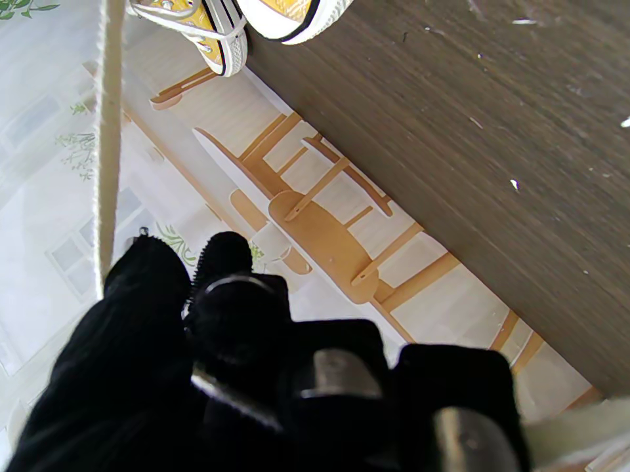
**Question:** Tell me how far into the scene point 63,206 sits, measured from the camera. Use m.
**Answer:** 0.458 m

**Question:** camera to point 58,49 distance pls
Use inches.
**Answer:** 20.3 in

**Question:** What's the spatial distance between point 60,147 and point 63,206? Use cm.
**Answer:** 8.8 cm

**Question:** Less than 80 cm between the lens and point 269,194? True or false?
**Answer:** True

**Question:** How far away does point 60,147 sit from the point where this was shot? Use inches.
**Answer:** 18.7 in

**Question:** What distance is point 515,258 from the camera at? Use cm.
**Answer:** 30.5 cm

